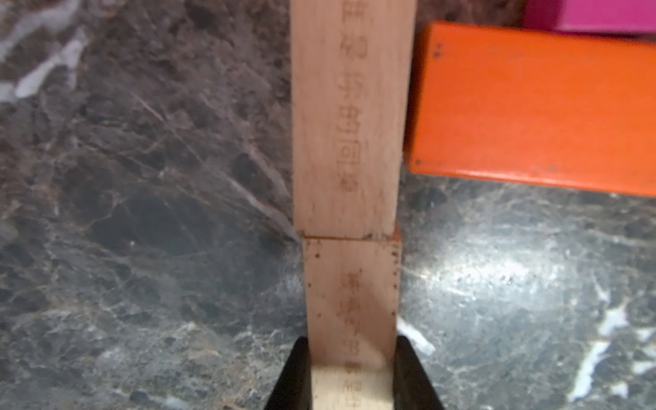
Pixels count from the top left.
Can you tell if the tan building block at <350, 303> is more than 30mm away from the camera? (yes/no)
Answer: yes
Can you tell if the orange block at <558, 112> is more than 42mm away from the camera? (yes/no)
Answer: yes
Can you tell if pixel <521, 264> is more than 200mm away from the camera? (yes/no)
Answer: no
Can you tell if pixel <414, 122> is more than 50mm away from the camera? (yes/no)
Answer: yes
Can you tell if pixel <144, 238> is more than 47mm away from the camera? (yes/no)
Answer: yes
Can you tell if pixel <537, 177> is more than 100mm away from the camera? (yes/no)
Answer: no
